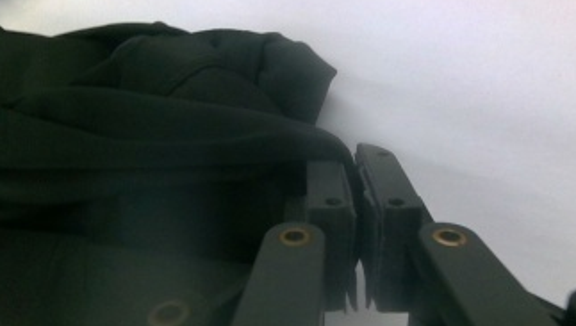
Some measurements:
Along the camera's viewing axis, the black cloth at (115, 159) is 5.5 inches out.
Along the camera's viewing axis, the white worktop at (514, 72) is 7.4 inches out.
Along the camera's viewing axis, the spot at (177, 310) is 2.3 inches out.
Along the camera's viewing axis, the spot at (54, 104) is 6.1 inches out.
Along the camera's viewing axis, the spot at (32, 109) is 6.4 inches out.
